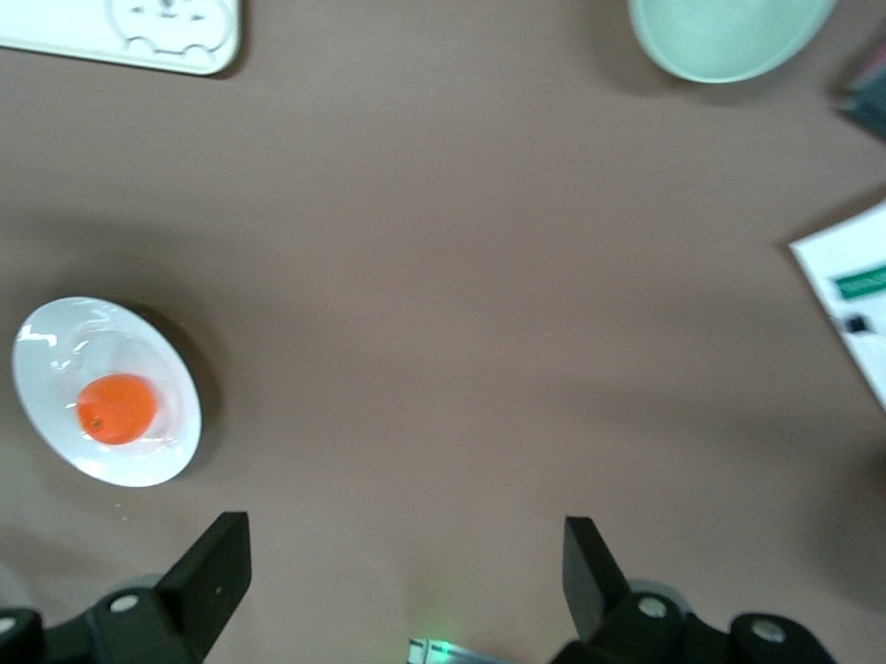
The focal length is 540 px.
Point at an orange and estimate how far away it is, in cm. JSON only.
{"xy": [116, 410], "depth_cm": 54.7}
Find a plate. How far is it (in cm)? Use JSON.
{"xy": [56, 358], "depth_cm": 58.3}
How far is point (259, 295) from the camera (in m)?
0.535
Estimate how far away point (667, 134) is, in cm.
42.0
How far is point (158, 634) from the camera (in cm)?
9.6
